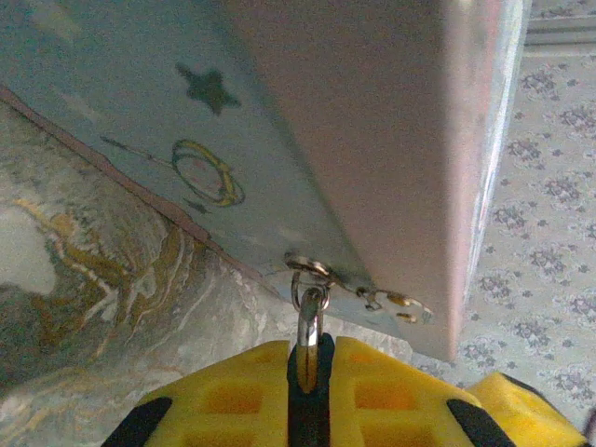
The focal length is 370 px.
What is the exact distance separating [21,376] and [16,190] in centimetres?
4.0

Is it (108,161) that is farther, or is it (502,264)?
(502,264)

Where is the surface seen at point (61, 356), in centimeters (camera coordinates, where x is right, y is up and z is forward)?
(-5.5, -3.0, 8.3)

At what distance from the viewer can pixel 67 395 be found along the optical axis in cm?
8.6

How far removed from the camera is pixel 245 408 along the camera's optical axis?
0.07 meters

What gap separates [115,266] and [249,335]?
2.90 inches

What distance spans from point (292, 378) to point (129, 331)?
0.05 metres

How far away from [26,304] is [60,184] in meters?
0.03

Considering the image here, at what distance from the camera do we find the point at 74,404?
0.09 meters

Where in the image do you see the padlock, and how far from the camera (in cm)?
(310,335), 7.9 cm

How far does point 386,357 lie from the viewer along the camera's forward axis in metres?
0.08

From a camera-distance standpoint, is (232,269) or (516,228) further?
(516,228)

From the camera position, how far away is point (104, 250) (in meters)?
0.09

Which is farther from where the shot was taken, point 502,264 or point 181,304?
point 502,264

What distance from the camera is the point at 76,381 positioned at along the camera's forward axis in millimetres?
87

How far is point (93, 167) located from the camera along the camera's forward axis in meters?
0.08

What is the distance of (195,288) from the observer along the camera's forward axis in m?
0.12

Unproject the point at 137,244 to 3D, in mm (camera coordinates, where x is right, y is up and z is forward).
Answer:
(-43, -5, 95)
